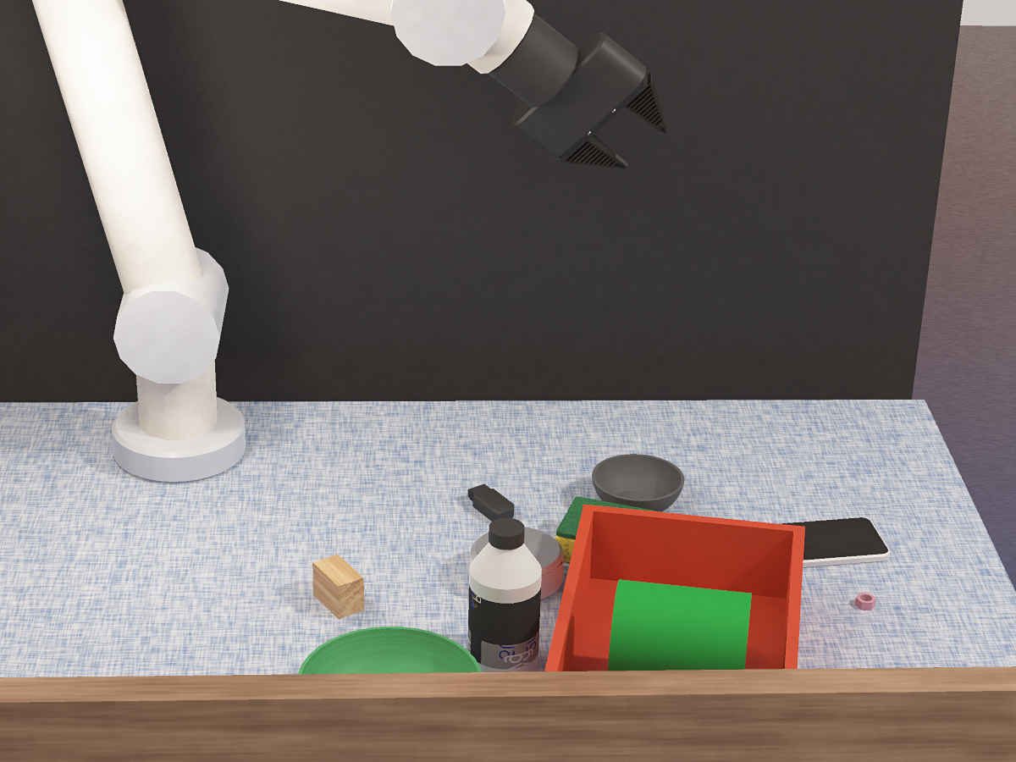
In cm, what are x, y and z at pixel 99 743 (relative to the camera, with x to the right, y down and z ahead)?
(-19.6, 17.4, 102.6)

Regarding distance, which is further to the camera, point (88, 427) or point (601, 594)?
point (88, 427)

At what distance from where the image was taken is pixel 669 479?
209.0cm

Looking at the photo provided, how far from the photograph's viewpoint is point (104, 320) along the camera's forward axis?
7.523 ft

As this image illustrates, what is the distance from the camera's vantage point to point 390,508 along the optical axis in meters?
2.066

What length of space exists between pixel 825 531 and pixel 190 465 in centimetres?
61.8

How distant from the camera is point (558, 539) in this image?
6.487 feet

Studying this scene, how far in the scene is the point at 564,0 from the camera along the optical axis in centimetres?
215.3

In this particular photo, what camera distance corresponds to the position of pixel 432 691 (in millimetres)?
1028

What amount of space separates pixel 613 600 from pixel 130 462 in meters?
0.510

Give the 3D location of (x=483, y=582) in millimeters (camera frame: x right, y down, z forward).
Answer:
(-21, 168, 1779)

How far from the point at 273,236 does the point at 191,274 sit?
231 mm

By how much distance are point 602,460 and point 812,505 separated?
218 mm

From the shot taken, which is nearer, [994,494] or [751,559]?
[751,559]

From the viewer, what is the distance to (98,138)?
195.3 cm

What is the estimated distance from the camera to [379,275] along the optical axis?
2.285 meters

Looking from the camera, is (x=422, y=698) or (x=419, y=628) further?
(x=419, y=628)

